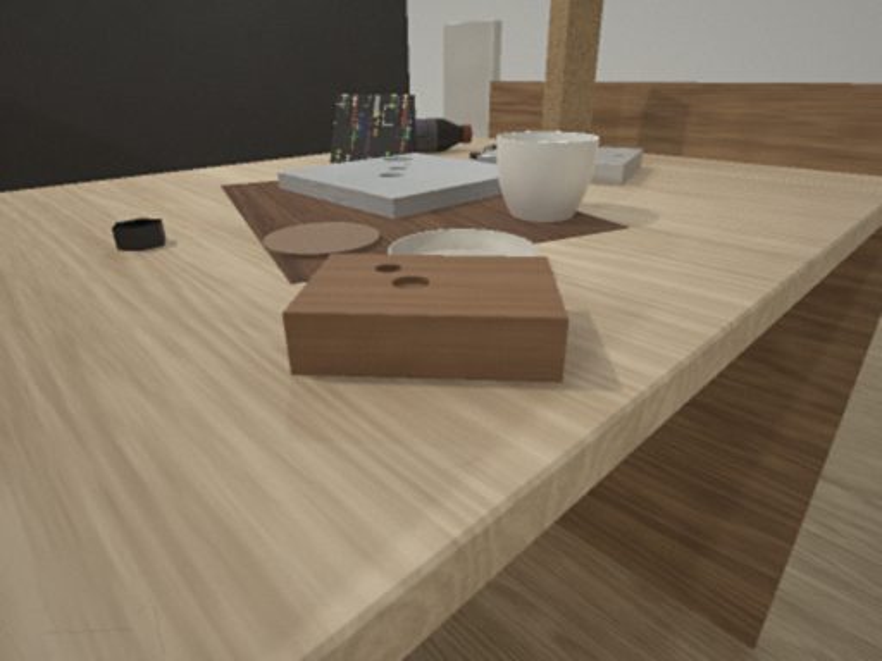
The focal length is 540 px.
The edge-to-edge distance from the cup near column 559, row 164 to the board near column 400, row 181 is 0.046 m.
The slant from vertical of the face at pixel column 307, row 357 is 0 deg.
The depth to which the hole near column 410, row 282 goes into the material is 0.004 m.
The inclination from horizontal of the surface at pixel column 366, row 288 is 0 deg.
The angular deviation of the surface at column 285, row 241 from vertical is 90 deg.
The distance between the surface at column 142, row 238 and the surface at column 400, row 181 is 0.246 m.
